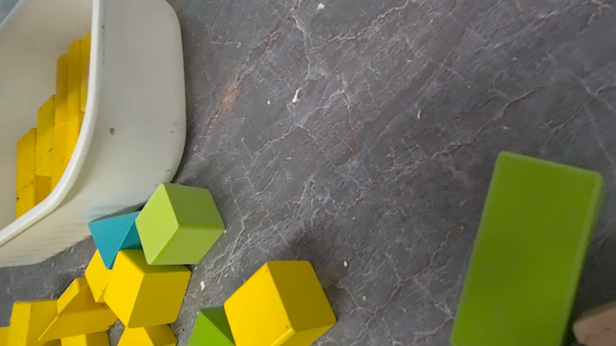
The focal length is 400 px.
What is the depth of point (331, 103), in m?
0.202
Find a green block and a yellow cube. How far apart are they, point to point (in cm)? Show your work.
Green block: at (540, 209), depth ≈ 11.4 cm
Yellow cube: at (277, 309), depth ≈ 15.9 cm
Difference across the image ≈ 9.3 cm
Depth difference = 15.9 - 11.4 = 4.5 cm
Straight-line distance = √(difference across the image² + depth difference²) = √(9.3² + 4.5²) = 10.3 cm
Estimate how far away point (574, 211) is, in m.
0.110
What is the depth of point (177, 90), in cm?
24.3
